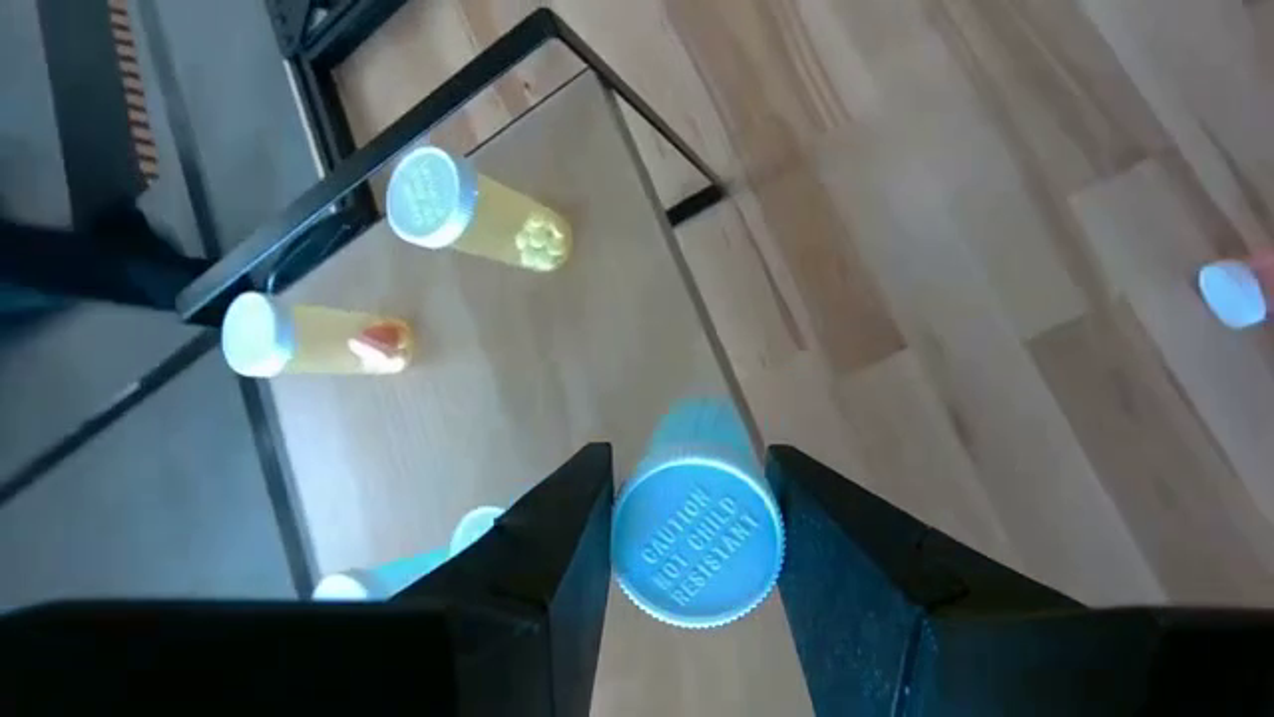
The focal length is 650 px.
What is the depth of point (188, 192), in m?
2.024
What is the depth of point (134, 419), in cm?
213.2
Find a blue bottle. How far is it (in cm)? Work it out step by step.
Position in the image: (695, 536)
Opposite edges: (611, 548), (769, 488)
Size in pixels = √((769 - 611)² + (548 - 488)²) = 169 px
Real size ≈ 2.3 cm
Distance from the camera = focal length × real size / size in pixels = 650 × 2.3 / 169 = 8.8 cm
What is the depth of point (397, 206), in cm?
18.2
